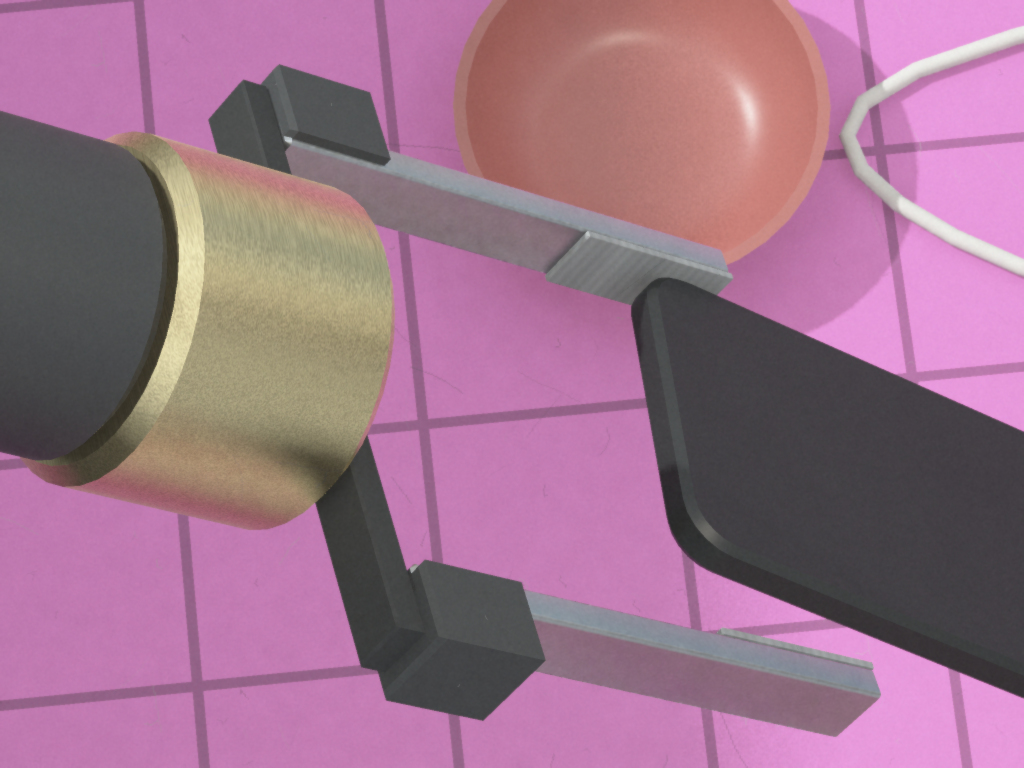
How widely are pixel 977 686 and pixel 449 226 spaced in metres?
0.283

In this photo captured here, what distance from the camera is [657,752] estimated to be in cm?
105.6

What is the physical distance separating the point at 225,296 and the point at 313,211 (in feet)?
0.095

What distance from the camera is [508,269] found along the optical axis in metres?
1.094

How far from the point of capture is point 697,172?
1.098 metres

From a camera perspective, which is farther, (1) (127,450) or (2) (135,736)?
(2) (135,736)

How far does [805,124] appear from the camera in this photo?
1.088 m

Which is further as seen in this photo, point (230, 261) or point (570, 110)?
point (570, 110)

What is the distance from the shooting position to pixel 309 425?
29.04 inches

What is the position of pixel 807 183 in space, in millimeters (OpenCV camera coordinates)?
(70, -48, 1077)

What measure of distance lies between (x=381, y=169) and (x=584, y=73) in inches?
11.95

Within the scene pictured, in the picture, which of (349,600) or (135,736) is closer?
(349,600)

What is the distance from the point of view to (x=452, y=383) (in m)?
1.084

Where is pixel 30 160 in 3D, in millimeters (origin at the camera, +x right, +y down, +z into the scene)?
(-76, -35, 712)

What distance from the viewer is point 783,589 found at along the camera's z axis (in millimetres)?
814

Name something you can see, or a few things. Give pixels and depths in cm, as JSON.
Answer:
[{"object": "bowl", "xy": [649, 111], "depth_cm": 110.3}]

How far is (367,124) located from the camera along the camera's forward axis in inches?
31.89

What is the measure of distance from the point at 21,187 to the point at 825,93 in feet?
1.342
